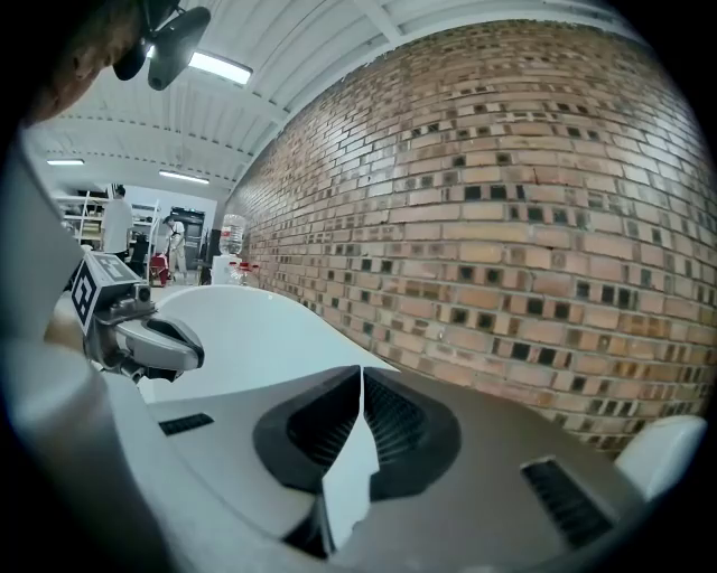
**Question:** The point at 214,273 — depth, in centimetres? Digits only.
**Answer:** 138.8

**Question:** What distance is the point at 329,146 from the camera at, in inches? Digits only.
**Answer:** 32.5

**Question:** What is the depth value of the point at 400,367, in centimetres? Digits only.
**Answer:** 53.3

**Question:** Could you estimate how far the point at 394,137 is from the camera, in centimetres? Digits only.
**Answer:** 55.8

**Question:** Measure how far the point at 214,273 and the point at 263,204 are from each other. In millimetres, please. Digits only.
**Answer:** 855

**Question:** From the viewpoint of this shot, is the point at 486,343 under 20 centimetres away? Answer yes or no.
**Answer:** No.

